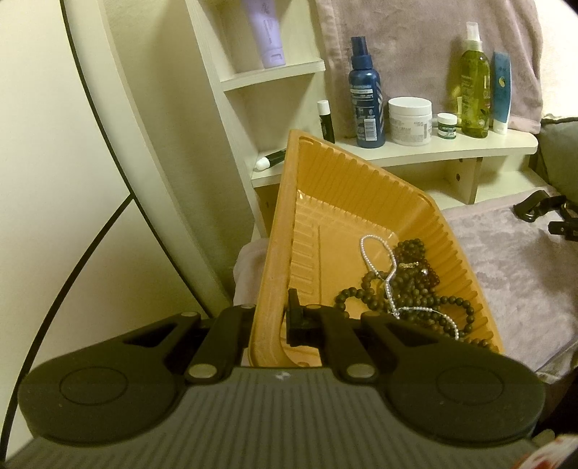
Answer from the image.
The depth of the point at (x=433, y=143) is 318mm.
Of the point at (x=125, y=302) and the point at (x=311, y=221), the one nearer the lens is the point at (x=311, y=221).
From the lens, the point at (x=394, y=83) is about 314mm away.
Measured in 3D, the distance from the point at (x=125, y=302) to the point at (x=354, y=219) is 350mm.
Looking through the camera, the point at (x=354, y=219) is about 321mm away.
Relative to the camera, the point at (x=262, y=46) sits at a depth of 259mm.
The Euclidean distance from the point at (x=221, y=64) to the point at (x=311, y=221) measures 217mm.
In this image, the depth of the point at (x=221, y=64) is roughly 272mm.
